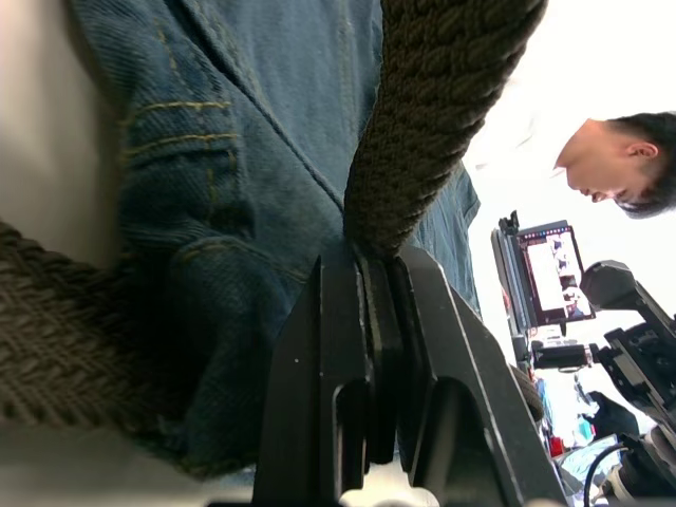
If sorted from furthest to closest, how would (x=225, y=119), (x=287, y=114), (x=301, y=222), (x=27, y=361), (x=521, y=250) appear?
(x=521, y=250), (x=287, y=114), (x=301, y=222), (x=225, y=119), (x=27, y=361)

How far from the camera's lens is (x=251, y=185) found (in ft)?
0.341

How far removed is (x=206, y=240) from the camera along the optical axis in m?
0.082

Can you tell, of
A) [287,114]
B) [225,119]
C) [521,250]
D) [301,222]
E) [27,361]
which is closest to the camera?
[27,361]

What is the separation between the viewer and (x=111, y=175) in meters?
0.089

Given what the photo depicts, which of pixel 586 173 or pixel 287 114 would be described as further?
pixel 586 173

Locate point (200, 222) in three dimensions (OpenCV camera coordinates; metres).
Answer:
(-0.028, -0.006, 0.087)

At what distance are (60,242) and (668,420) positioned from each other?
31.0 cm

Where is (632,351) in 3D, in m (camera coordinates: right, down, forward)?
(0.184, 0.063, 0.252)

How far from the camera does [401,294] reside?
69mm

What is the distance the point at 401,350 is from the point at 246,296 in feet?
0.112

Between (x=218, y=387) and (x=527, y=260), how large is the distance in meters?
1.146

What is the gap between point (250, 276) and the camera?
0.276 ft

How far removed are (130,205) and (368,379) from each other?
0.190 feet

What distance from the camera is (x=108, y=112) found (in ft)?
0.297

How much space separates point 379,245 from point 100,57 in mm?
69

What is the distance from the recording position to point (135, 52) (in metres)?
0.086

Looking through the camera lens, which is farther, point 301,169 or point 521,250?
point 521,250

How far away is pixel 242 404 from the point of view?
74 mm

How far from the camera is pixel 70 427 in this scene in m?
0.068

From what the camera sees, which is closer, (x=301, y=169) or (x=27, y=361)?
(x=27, y=361)

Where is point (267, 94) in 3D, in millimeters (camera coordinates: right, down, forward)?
(-23, -53, 144)

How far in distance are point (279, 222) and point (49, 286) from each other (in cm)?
5.7
